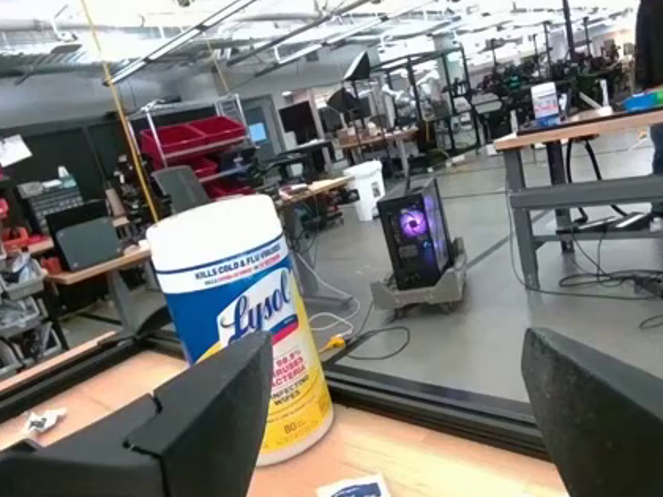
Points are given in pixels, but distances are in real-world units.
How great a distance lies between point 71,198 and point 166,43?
1.630 metres

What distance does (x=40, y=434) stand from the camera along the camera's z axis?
605 mm

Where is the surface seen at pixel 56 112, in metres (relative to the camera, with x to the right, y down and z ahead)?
(-2.086, -1.027, 3.933)

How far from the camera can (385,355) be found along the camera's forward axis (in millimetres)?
2356

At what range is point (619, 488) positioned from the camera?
0.237ft

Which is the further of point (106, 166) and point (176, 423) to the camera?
point (106, 166)

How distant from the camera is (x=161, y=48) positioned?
4.253 m

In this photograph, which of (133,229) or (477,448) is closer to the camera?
(477,448)

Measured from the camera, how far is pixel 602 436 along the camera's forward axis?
76 mm

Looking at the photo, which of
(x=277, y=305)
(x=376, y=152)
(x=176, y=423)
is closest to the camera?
(x=176, y=423)

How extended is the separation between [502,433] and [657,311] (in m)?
2.188

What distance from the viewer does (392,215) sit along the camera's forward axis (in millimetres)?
2685

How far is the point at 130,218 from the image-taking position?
3.240 m

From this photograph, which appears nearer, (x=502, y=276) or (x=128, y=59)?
(x=502, y=276)

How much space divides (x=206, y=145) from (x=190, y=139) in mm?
123

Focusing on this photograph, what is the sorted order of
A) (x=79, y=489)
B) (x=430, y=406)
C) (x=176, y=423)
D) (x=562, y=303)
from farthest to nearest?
(x=562, y=303), (x=430, y=406), (x=176, y=423), (x=79, y=489)

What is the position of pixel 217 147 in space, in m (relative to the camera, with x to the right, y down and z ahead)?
(-0.862, -0.761, 3.907)

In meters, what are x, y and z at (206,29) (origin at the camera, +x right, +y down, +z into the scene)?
(-1.069, -1.871, 4.423)

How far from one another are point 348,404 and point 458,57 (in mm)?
4934

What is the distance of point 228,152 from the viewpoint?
3985mm

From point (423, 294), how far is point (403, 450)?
2294 mm

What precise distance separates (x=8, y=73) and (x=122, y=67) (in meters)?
0.828

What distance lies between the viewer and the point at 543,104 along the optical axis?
2.235m
